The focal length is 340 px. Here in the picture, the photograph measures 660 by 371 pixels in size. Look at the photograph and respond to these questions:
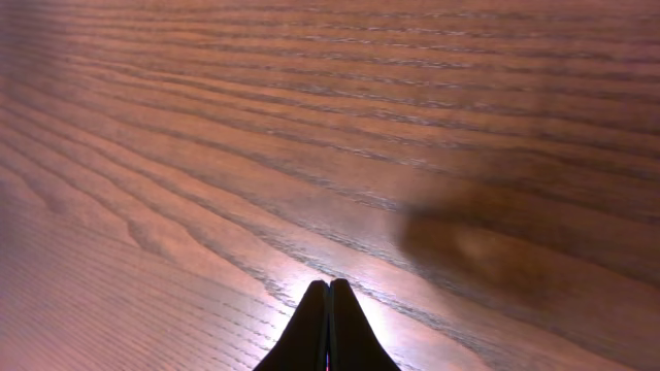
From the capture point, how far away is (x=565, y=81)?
0.10 metres

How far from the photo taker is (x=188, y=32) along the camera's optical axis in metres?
0.17

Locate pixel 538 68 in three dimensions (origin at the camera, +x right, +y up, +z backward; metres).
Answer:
(0.066, 0.036, -0.103)

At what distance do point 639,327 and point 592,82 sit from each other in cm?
7.1

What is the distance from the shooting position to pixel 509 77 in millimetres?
107

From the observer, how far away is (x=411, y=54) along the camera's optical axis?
120 millimetres

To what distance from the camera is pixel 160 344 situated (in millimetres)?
172

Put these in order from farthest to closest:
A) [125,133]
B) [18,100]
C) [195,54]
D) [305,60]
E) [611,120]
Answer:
[18,100] → [125,133] → [195,54] → [305,60] → [611,120]

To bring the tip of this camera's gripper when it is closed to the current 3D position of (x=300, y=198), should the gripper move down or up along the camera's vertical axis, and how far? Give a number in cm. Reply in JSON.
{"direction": "up", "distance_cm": 2.9}

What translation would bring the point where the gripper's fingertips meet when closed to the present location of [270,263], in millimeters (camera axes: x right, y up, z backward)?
(-24, 1, -49)

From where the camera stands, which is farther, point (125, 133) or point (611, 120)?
point (125, 133)

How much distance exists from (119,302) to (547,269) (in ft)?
0.68

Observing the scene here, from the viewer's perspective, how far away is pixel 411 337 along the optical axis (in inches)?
4.67

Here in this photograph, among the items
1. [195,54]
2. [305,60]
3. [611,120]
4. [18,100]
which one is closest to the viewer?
[611,120]

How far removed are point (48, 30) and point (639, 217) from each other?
31.7 centimetres

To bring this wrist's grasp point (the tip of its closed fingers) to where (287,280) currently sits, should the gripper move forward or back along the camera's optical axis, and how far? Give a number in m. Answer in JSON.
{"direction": "forward", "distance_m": 0.046}

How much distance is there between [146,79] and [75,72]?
0.07 m

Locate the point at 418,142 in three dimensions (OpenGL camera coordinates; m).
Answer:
(0.032, 0.015, -0.118)

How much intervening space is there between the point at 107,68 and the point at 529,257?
8.96 inches

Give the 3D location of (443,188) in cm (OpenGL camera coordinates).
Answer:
(4.0, -0.1, -11.5)

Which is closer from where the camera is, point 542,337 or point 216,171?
point 542,337

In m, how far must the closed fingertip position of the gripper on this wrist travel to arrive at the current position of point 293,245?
0.05

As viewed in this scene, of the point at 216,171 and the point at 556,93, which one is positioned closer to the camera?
the point at 556,93

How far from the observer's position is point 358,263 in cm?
12.7

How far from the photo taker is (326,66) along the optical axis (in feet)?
0.44

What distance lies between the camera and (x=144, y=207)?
177mm

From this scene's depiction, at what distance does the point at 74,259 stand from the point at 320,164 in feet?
0.57
